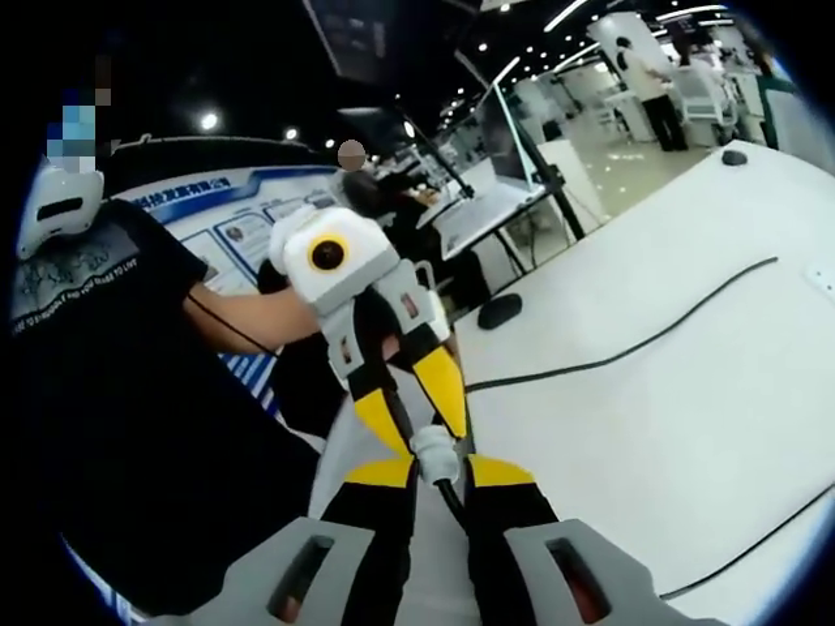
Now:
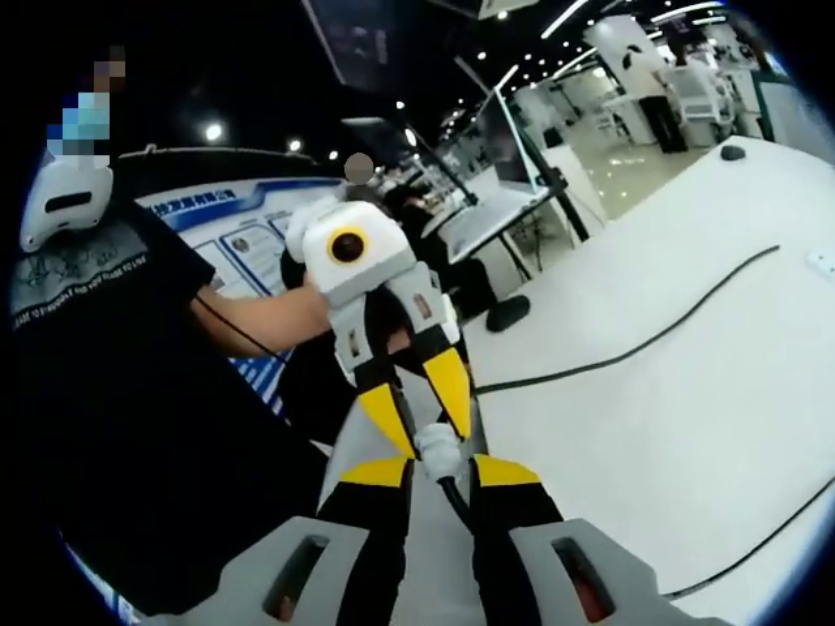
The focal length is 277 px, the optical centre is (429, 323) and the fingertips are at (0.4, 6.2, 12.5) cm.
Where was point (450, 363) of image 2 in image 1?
[441, 362]
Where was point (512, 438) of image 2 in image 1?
[504, 436]
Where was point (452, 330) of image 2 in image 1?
[440, 328]
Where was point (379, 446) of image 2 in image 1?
[371, 443]
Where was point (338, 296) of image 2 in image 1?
[325, 305]
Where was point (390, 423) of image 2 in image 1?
[385, 427]
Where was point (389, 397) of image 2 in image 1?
[383, 402]
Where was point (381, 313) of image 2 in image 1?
[370, 318]
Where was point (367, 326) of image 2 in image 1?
[357, 331]
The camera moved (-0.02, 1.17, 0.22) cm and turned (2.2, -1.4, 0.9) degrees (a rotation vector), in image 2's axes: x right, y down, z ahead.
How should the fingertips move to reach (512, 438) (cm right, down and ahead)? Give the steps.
Same point in image 1: (504, 436)
Lens distortion: too large to triangulate
Estimated depth ≈ 32.8 cm
Right of the camera ≈ 10.7 cm
Down from the camera ≈ 15.1 cm
Offset = (right, down, depth) − fingertips = (10.7, 15.1, 32.8) − (0.4, 6.2, 12.5) = (10.3, 8.9, 20.3) cm
Between the fingers? no
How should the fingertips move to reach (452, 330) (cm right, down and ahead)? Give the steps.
Same point in image 1: (440, 328)
Lens distortion: small
Corrected for the turn = (440, 328) rotated by (-2.2, 1.4, -0.9) degrees = (447, 338)
Shift in y = 338 − 330 = 8 px, too small to triangulate
Estimated depth ≈ 16.7 cm
Right of the camera = (x − centre x) × depth / focal length = (452 − 429) × 16.7 / 277 = 1.4 cm
Down from the camera = (y − centre y) × depth / focal length = (330 − 323) × 16.7 / 277 = 0.4 cm
Offset = (right, down, depth) − fingertips = (1.4, 0.4, 16.7) − (0.4, 6.2, 12.5) = (1.0, -5.8, 4.2) cm
Between the fingers? no
